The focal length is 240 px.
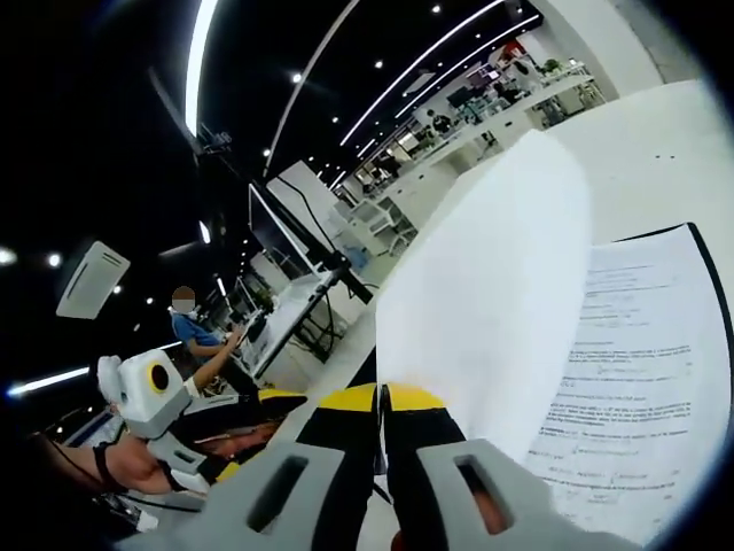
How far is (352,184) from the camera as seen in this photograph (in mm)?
5172

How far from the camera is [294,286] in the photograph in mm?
677

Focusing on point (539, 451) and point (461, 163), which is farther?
point (461, 163)

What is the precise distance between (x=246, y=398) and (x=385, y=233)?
327.5 centimetres

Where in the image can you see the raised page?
(493, 299)

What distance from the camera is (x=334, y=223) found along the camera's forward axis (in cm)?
411.2

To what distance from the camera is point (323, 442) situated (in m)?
0.061

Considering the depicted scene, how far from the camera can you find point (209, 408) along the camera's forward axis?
0.168 meters

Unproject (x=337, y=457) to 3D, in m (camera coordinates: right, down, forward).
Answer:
(-0.011, 0.048, 0.053)

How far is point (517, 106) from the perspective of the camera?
1.694m

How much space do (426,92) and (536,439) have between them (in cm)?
638.3

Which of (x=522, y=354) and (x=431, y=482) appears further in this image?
(x=522, y=354)

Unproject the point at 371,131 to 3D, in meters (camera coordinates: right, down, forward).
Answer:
(-0.127, -3.457, 4.840)

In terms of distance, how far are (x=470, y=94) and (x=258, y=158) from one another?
4521 millimetres

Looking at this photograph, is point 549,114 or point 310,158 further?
point 310,158

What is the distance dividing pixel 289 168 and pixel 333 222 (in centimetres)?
171.4

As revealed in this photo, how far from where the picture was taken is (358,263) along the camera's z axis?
12.981ft

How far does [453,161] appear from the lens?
8.432 feet
